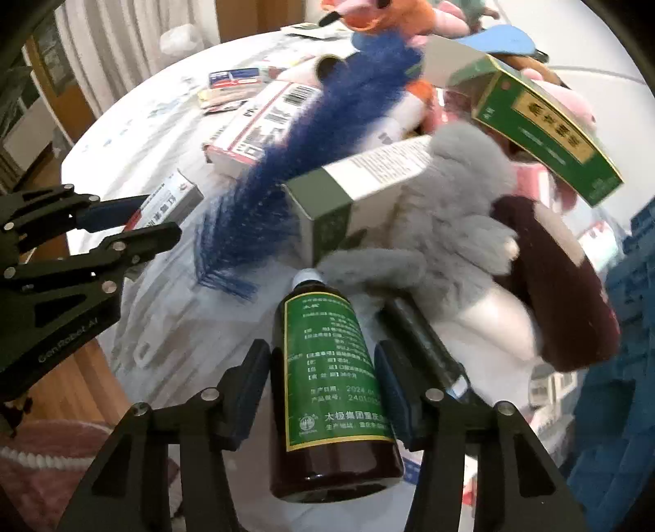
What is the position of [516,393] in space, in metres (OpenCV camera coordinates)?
(0.178, 0.109, 0.165)

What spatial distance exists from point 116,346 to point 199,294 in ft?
0.348

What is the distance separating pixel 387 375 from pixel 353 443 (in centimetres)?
3.4

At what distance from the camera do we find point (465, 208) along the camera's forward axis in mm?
151

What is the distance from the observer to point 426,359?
15.7 cm

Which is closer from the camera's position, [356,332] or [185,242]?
[356,332]

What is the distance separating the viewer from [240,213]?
0.567 feet

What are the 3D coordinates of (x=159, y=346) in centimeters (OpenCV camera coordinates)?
(-14.1, 6.0, 17.4)

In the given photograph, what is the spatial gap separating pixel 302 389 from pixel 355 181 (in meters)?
0.121

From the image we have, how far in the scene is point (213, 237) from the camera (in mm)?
180

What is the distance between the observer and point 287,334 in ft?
0.374

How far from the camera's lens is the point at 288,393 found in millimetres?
93

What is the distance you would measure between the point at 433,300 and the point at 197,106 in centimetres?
43.3

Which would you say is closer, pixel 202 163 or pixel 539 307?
pixel 539 307

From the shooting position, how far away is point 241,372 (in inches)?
3.53

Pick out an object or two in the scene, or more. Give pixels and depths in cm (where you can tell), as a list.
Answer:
- ointment box (172, 201)
- brown medicine bottle (327, 368): 9.5 cm

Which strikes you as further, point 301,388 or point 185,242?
point 185,242

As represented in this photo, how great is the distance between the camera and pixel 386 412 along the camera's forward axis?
87 millimetres
